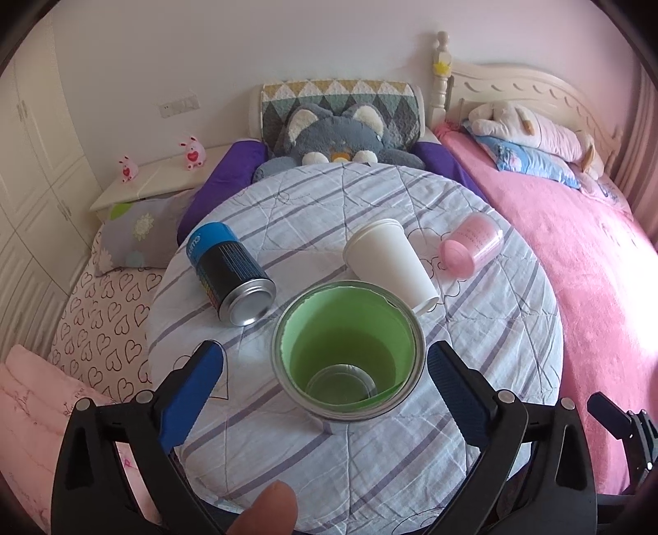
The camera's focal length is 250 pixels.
How much distance separates the camera from point (129, 247)?
=> 33.7 inches.
depth check: point (418, 86) beyond point (273, 407)?
=> Yes.
Which of these two is further from the camera: point (289, 389), point (429, 473)?
=> Point (429, 473).
please estimate depth for point (167, 245)
=> 33.4 inches.
depth of point (251, 157)
=> 33.4 inches.
